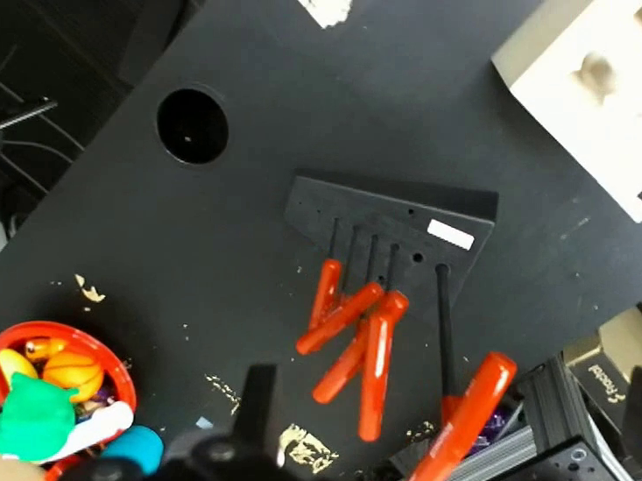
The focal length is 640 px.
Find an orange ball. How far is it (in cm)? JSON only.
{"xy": [74, 371], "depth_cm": 70.7}
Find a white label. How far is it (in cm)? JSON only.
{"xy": [443, 230], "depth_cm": 61.6}
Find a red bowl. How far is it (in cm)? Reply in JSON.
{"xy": [23, 331], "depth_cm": 71.9}
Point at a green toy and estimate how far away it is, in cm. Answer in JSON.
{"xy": [34, 423], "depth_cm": 66.7}
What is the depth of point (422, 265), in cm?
62.8
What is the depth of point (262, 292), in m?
0.707
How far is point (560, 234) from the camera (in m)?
0.636
